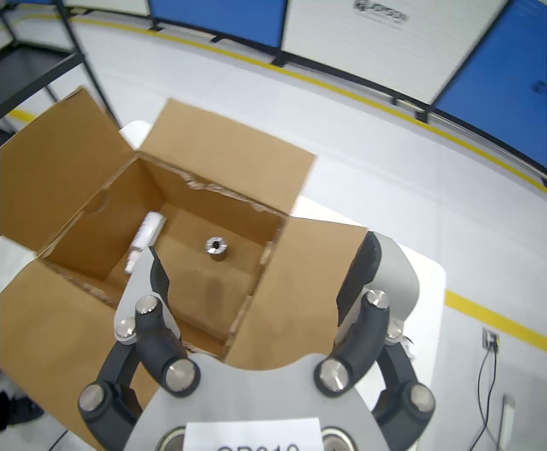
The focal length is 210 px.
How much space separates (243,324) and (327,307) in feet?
0.32

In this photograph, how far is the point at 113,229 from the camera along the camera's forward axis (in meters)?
0.39

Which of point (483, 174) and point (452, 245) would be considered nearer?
point (452, 245)

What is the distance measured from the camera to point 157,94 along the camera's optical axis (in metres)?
1.63

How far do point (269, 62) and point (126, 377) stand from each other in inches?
102.66

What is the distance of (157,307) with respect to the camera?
0.08 metres

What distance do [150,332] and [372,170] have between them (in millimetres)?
1692

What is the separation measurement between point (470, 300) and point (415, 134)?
1426 mm

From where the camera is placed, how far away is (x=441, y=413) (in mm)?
797

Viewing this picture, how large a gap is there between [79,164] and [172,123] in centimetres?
16.2

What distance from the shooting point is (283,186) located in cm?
34.3

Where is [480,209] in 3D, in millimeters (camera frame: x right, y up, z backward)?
(1586, 95, -1465)

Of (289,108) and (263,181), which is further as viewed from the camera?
(289,108)

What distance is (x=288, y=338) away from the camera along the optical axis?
212 millimetres

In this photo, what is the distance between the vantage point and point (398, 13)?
143.5 centimetres

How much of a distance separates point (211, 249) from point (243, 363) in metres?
0.24

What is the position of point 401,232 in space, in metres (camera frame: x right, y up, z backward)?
(0.817, -0.068, -1.268)

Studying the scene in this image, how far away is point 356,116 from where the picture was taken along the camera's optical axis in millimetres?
1799

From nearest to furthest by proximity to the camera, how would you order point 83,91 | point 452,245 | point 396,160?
point 83,91 < point 452,245 < point 396,160

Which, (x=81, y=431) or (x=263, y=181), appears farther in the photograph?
(x=263, y=181)

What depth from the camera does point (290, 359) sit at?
0.649ft

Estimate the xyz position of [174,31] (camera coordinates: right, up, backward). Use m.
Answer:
(-1.066, 2.133, -2.174)

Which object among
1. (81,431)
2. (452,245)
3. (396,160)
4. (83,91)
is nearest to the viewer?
(81,431)
